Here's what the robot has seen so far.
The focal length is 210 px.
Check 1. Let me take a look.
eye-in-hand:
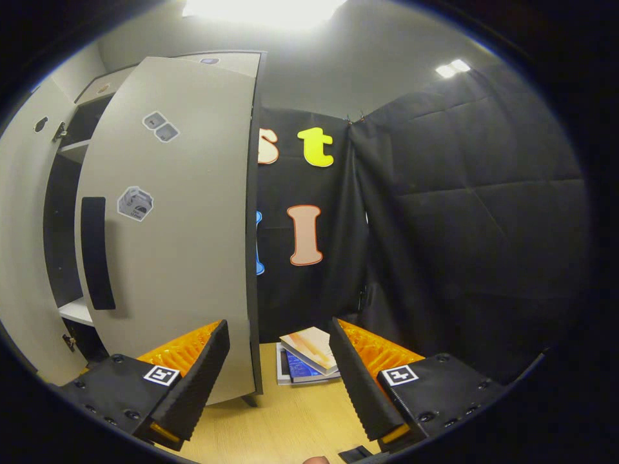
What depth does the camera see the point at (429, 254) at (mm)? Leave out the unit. 664
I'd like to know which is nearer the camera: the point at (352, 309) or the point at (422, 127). point at (422, 127)
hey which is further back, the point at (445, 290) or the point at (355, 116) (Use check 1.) point at (355, 116)
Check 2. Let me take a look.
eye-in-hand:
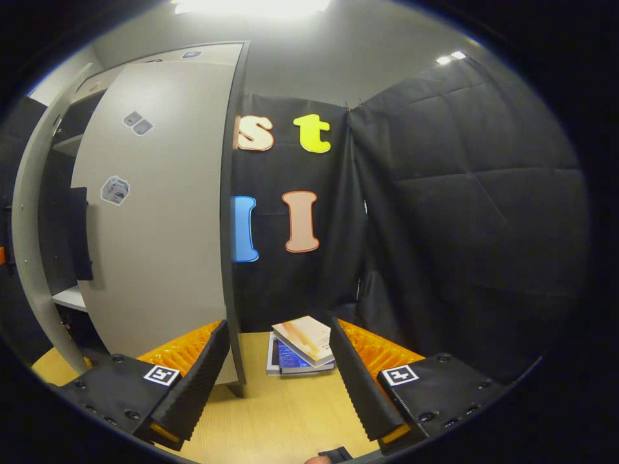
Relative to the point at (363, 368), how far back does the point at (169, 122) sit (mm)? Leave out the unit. 147
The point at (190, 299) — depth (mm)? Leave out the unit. 275
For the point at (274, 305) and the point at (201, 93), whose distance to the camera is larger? point at (274, 305)
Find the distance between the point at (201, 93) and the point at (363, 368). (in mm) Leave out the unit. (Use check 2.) 453
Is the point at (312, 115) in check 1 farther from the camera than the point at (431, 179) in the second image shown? Yes
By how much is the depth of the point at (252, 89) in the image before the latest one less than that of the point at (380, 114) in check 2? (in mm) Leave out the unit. 520
